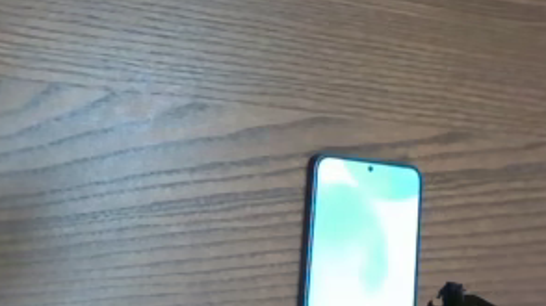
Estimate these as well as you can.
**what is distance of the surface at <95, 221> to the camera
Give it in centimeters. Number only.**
31.3

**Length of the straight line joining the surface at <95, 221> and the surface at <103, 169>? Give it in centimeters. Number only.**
2.8

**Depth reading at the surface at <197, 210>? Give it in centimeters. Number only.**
34.1

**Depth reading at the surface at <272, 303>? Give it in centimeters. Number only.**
36.0

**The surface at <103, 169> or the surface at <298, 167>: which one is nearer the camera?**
surface at <103, 169>

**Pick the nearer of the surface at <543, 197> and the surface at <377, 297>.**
surface at <377, 297>

